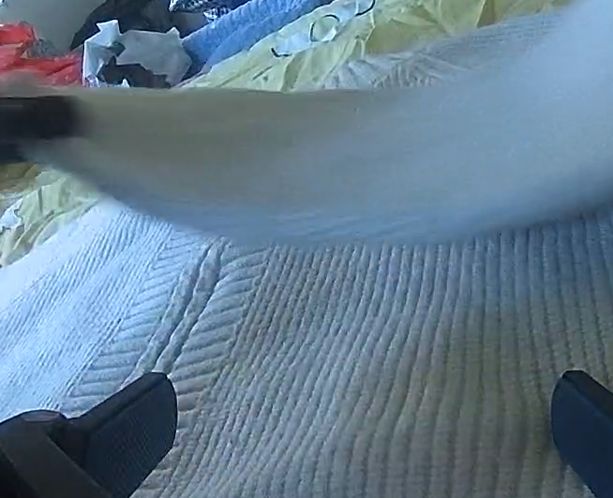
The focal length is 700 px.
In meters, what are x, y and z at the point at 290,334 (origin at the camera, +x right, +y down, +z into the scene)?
(-0.005, 0.026, 0.211)

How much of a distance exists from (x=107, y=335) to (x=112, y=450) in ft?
0.680

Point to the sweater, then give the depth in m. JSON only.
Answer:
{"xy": [430, 370], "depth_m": 0.163}

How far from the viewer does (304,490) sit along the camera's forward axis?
15.7 centimetres

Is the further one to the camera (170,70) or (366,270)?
(170,70)

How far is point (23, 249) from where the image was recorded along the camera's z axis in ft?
1.769

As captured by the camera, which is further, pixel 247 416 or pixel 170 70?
pixel 170 70

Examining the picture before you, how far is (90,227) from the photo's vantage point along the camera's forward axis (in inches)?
17.70

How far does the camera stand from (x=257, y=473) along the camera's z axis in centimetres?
17.1

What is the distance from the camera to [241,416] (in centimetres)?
19.5

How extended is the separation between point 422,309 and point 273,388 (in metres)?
0.048

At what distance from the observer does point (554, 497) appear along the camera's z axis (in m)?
0.116

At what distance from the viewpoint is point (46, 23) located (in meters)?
2.582

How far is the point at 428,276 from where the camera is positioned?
0.692 feet

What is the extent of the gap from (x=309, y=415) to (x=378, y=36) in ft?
1.076

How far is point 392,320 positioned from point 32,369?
0.209 metres

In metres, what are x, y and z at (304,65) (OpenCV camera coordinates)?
(-0.003, -0.131, 0.490)
